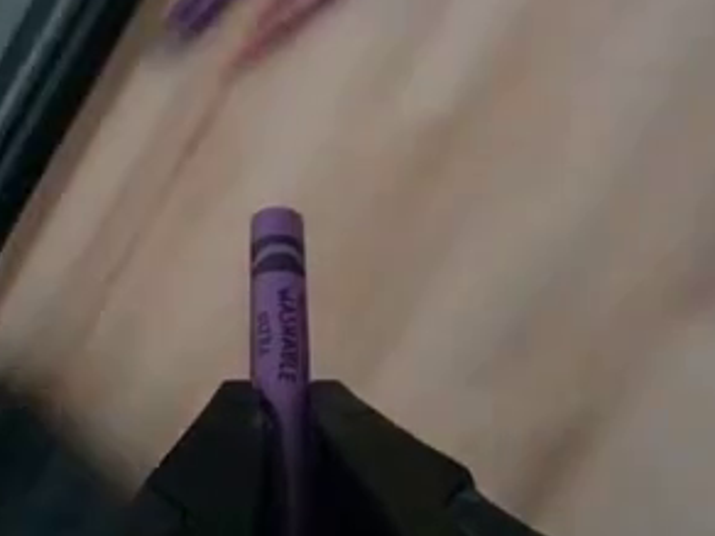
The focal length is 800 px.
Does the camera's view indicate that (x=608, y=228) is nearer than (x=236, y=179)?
Yes

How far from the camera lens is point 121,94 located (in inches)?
13.30

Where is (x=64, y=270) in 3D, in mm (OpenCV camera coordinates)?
(-125, 1, 325)

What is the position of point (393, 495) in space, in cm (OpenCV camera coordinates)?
(0.3, 2.1, 7.4)

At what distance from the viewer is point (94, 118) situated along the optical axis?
33.9cm

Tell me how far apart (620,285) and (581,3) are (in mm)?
97

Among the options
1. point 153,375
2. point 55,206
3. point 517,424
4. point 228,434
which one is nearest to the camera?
point 228,434

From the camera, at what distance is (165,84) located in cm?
33.1

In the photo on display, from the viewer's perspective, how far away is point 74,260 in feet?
1.065

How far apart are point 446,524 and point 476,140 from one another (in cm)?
22.7

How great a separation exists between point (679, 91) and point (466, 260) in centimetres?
8.2

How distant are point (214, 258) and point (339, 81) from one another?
0.269ft

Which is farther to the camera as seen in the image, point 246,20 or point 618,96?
point 246,20

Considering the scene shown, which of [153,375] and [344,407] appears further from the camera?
[153,375]

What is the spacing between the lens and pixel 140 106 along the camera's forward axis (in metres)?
0.333

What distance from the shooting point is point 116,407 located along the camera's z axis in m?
0.302

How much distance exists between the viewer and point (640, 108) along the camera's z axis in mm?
269

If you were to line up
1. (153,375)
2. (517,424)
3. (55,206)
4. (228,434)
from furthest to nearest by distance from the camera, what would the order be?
(55,206) → (153,375) → (517,424) → (228,434)

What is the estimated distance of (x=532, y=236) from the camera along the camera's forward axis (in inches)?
10.63

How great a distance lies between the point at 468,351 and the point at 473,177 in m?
0.060

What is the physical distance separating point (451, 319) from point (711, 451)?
0.083 m

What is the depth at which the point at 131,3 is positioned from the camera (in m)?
0.344

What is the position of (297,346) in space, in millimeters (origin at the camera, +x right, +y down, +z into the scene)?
(-8, 10, 100)
